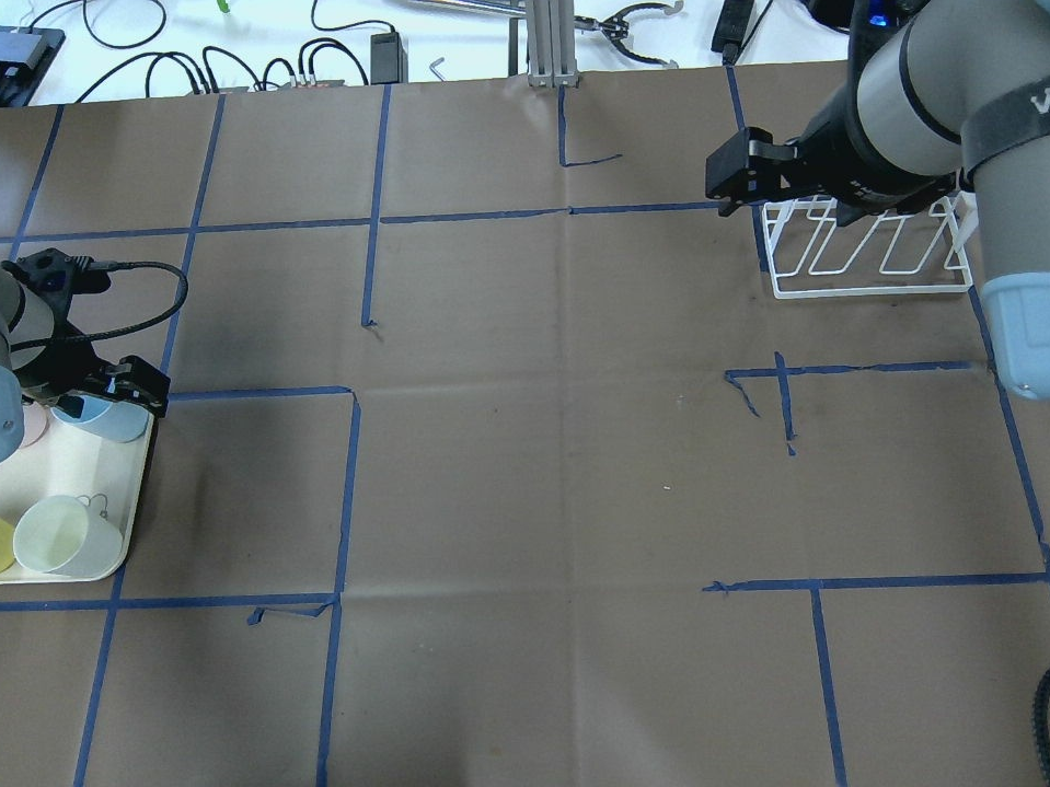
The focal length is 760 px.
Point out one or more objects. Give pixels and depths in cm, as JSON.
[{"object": "black power adapter", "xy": [390, 64], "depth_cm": 119.5}, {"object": "aluminium frame post", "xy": [551, 22], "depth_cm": 97.0}]
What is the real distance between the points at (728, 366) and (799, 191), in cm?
40.9
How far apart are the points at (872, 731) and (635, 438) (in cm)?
36.4
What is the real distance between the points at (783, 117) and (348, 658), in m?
0.86
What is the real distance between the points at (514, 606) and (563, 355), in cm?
29.3
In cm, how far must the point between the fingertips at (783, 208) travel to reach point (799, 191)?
8.7
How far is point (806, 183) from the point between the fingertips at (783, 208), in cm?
8.9
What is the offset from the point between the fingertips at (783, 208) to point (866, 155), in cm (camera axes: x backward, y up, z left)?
16.2, -1.1, 0.5
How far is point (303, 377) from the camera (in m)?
0.91
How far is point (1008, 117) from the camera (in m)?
0.29
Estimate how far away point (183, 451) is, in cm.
87.3
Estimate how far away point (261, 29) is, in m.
1.27
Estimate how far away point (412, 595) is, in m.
0.80
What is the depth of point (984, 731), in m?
0.72
